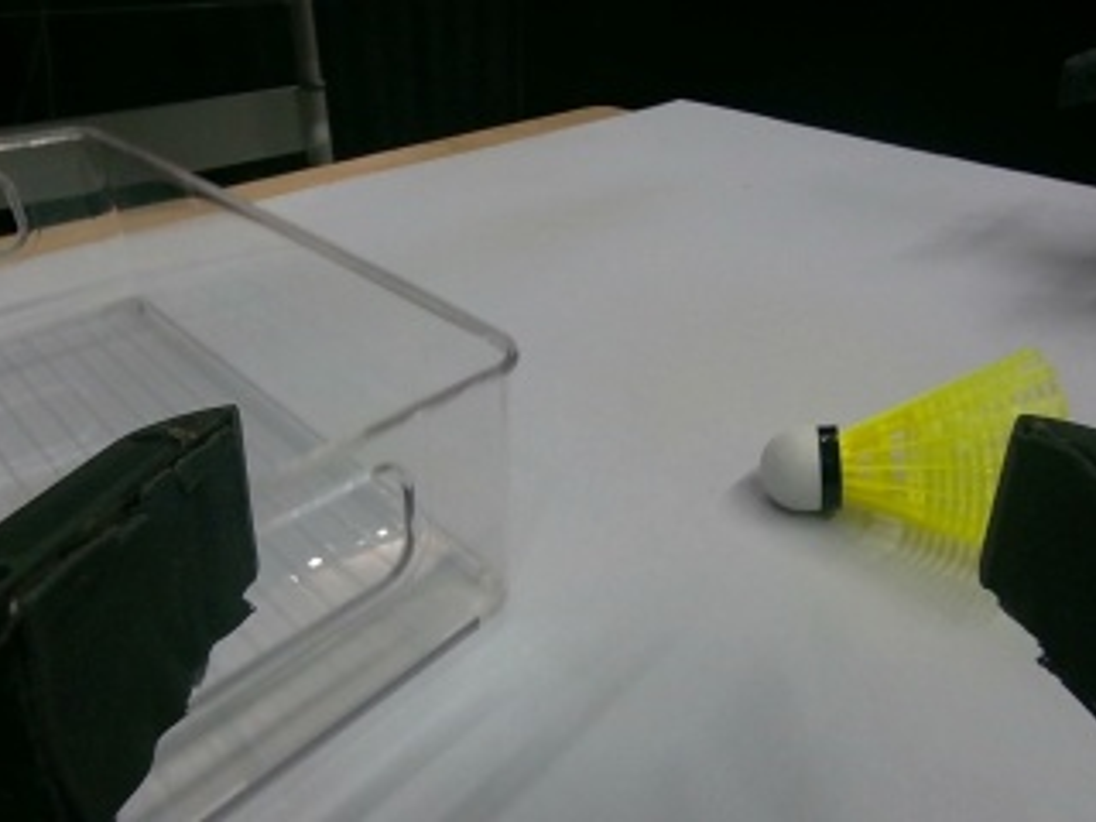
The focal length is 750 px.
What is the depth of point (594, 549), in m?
0.225
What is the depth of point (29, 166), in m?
0.308
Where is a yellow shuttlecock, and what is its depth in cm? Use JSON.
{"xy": [909, 467], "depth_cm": 22.3}
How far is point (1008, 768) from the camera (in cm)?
17.4
